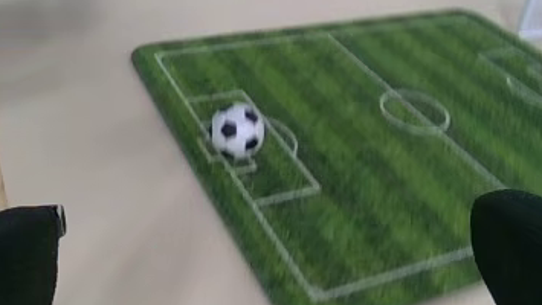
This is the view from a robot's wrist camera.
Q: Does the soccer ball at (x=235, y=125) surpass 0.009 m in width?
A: yes
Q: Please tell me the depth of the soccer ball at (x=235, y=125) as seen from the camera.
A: 23.9 cm
